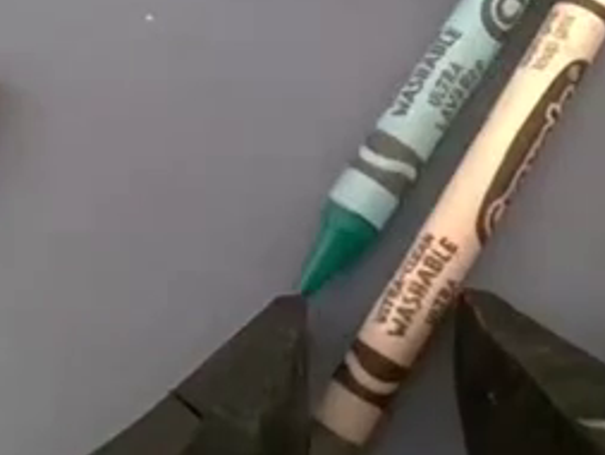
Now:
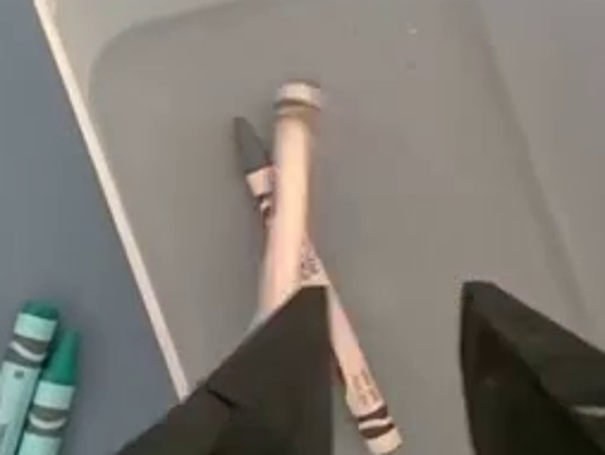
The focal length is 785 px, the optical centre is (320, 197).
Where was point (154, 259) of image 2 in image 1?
out of view
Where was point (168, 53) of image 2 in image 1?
out of view
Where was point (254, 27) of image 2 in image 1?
out of view
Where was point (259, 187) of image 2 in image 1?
out of view
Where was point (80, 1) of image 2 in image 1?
out of view
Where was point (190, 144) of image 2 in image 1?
out of view
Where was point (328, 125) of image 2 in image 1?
out of view
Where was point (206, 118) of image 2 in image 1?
out of view
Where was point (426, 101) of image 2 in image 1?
out of view
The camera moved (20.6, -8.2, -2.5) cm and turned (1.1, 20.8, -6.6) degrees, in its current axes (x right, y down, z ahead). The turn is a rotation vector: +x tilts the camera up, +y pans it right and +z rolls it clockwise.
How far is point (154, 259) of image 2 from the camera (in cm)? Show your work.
Match in image 1: out of view, so can't triangulate
Depth ≈ 19.3 cm
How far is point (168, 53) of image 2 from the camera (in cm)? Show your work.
Match in image 1: out of view, so can't triangulate
Depth ≈ 20.0 cm
